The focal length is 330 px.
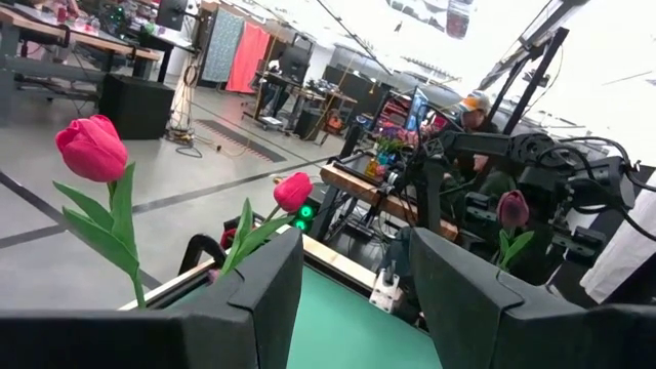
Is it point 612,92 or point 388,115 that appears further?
point 612,92

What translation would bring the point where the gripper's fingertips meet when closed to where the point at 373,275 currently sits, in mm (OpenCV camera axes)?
(105, 215, 773)

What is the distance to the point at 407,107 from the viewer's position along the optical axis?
3170mm

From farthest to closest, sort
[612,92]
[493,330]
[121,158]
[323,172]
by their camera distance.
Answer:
[612,92] → [323,172] → [121,158] → [493,330]

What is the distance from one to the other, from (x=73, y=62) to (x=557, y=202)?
4.01 meters

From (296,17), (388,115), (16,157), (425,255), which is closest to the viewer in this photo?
(425,255)

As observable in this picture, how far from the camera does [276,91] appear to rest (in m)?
5.80

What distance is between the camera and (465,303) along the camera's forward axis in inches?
2.81

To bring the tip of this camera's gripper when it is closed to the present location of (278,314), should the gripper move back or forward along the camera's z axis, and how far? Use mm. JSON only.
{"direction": "back", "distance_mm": 36}

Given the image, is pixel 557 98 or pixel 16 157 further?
pixel 557 98

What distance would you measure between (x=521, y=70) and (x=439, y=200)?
200.3 centimetres

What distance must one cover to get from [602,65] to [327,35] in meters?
3.89

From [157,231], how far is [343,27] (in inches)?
177.76

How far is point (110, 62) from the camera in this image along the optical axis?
3.31 meters

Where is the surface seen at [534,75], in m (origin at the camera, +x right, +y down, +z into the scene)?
(0.964, -0.529, 1.551)

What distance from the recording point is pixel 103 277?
1637 millimetres

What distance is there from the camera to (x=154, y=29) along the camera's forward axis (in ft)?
11.65

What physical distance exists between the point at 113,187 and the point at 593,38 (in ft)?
17.45

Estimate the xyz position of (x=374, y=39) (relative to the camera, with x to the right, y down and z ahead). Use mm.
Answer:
(721, -2401, 5370)

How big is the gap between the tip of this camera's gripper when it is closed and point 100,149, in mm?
251

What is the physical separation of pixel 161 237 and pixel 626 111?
533.0 cm

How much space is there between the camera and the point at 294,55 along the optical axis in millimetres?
5546

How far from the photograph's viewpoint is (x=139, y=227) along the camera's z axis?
2.15 meters

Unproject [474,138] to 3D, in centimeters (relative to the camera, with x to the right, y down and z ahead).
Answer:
(28.5, -9.6, 65.5)

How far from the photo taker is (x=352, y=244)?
107.07 inches

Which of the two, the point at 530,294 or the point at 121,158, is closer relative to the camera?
the point at 530,294

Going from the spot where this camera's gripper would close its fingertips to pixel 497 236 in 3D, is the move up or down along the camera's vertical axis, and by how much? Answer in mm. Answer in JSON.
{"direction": "down", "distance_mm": 56}
